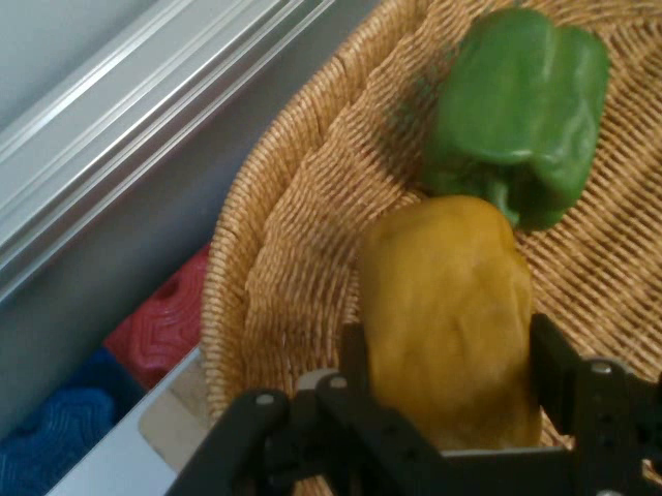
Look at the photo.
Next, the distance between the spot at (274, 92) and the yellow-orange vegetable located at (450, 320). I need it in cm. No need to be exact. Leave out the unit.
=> 35
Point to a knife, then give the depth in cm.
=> Not in view
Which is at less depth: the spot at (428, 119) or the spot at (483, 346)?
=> spot at (483, 346)
